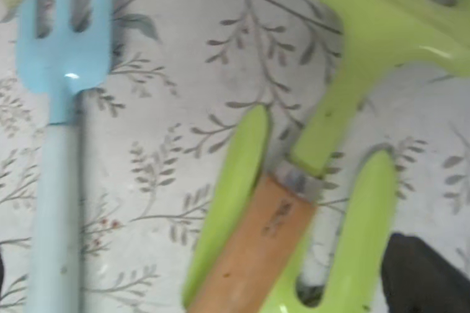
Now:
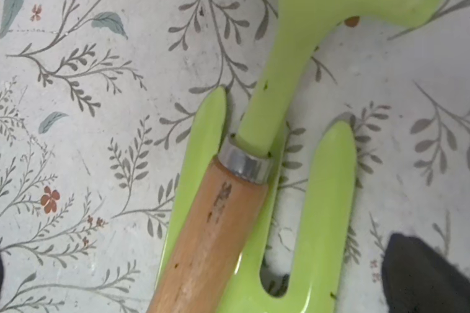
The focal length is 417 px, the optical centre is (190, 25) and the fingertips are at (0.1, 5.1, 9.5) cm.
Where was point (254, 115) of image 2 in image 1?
[312, 138]
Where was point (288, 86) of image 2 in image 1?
[347, 115]
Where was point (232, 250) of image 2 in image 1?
[282, 264]
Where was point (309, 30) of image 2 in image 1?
[373, 67]
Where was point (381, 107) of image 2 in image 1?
[417, 141]
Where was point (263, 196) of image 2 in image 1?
[313, 214]
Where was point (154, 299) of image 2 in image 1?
[189, 305]
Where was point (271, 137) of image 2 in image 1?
[324, 160]
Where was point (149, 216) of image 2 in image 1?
[172, 222]
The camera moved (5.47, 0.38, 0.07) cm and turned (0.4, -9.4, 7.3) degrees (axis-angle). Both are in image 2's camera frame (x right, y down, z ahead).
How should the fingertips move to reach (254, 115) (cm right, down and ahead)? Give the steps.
In image 1: (312, 138)
Lens distortion: small
With the camera's turn undone = (312, 138) rotated by (-0.4, 9.4, -7.3) degrees = (406, 127)
Shift in x = 406 - 254 = 152 px
Pixels from centre = 406 - 190 = 216 px
Depth = (focal length * move right - pixels from centre * move ahead) / shift = (417 * 5.47 - 216 * 0.07) / 152 = (2280.99 - 15.12) / 152 = 2265.87 / 152 = 14.9 cm
Right of the camera: about 2.3 cm
Down from the camera: about 3.0 cm
From the fingertips = (right, down, depth) - fingertips = (2.3, 3.0, 14.9) - (0.1, 5.1, 9.5) = (2.2, -2.1, 5.4) cm
Is that point where the fingertips would close? no
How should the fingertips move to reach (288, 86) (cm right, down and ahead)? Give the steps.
In image 1: (347, 115)
Lens distortion: small
With the camera's turn undone = (347, 115) rotated by (-0.4, 9.4, -7.3) degrees = (443, 99)
Shift in x = 443 - 288 = 155 px
Pixels from centre = 443 - 190 = 253 px
Depth = (focal length * move right - pixels from centre * move ahead) / shift = (417 * 5.47 - 253 * 0.07) / 155 = (2280.99 - 17.71) / 155 = 2263.28 / 155 = 14.6 cm
Right of the camera: about 3.5 cm
Down from the camera: about 2.0 cm
From the fingertips = (right, down, depth) - fingertips = (3.5, 2.0, 14.6) - (0.1, 5.1, 9.5) = (3.4, -3.1, 5.1) cm
Is that point where the fingertips would close? no
